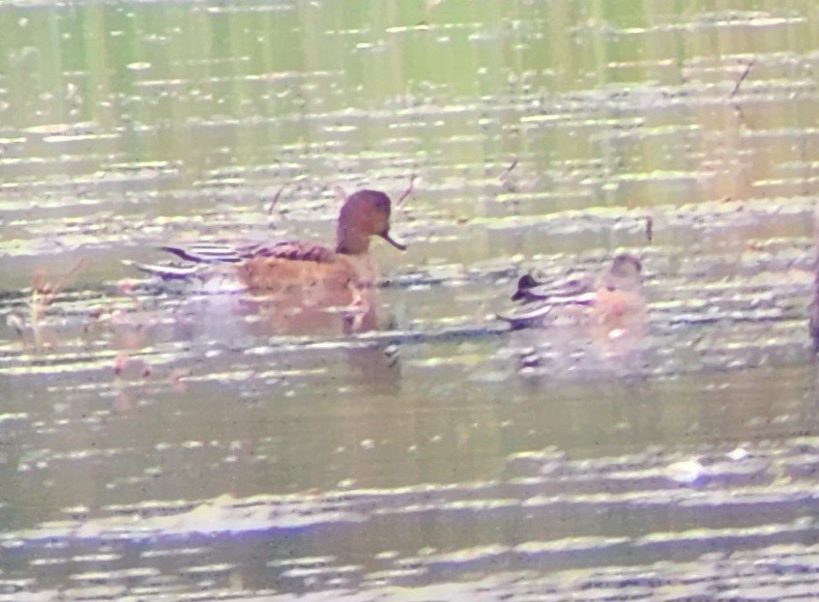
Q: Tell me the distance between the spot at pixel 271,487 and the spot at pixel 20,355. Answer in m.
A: I get 0.45 m.
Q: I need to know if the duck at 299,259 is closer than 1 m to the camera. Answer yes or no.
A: No
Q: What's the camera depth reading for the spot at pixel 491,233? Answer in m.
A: About 2.29 m.
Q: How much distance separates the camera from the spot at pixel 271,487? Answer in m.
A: Maybe 2.26 m.
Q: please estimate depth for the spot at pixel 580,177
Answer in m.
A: 2.29 m.
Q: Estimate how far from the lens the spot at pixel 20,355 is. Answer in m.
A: Maybe 2.26 m.
